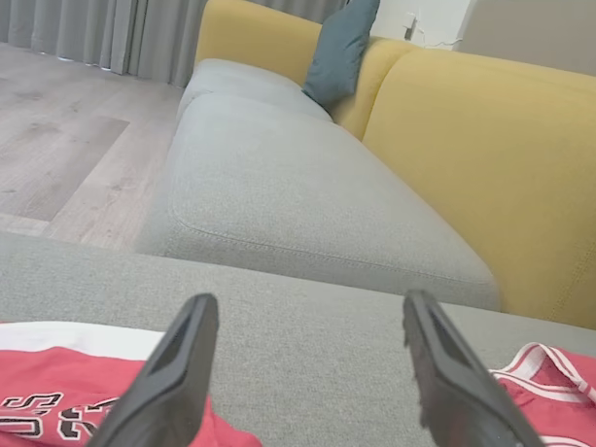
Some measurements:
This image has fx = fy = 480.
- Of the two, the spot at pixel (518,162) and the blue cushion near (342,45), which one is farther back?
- I think the blue cushion near (342,45).
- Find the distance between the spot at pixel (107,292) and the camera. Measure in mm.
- 370 mm from the camera.
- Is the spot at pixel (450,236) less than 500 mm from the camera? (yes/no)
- No.
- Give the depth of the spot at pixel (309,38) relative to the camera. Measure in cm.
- Roughly 268.9 cm from the viewpoint.
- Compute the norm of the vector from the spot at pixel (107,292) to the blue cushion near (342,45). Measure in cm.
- About 170.1 cm, straight-line.
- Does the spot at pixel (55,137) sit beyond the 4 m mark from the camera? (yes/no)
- No.
